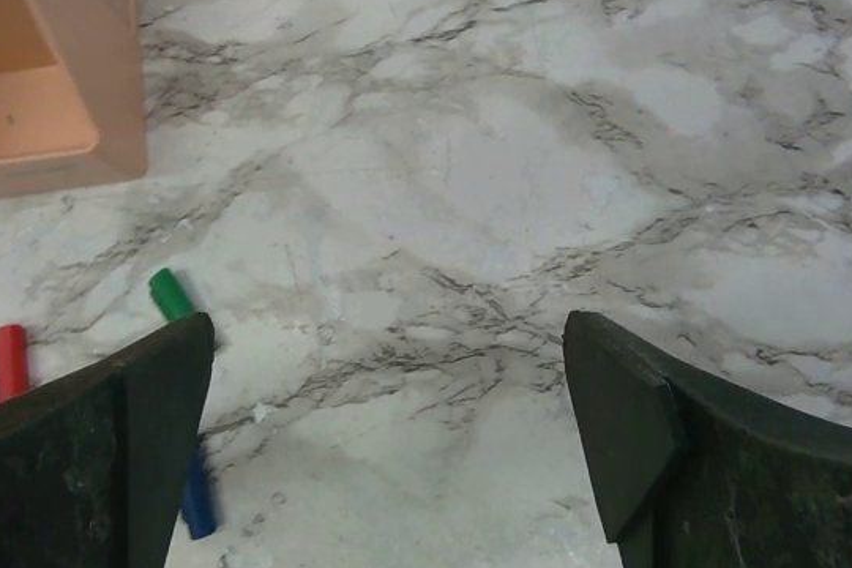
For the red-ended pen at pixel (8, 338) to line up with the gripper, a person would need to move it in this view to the right.
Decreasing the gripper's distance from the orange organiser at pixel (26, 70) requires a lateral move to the left.
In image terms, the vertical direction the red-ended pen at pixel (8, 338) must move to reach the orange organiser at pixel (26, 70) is up.
